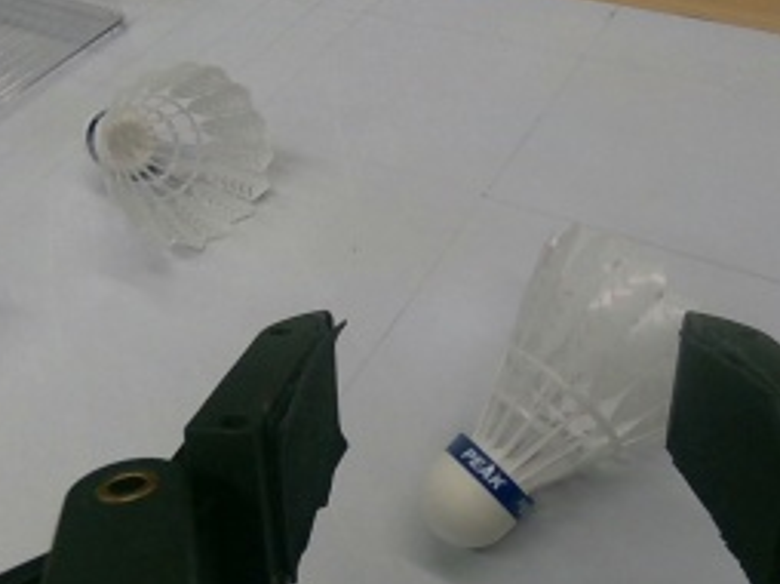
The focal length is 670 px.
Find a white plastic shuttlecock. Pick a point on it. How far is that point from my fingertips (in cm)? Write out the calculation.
Where the fingertips would meet: pixel (506, 386), depth: about 11.2 cm
White plastic shuttlecock: pixel (179, 152), depth: about 26.3 cm
Forward = object depth - fingertip depth = 26.3 - 11.2 = 15.1 cm
Right of the fingertips: about -11.7 cm
Down from the fingertips: about -8.4 cm
Straight-line distance = sqrt(forward^2 + right^2 + down^2) = sqrt(15.1^2 + (-11.7)^2 + (-8.4)^2) = 20.9 cm
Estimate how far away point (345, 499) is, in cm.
18.6
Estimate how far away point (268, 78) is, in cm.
31.6
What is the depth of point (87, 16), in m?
0.365
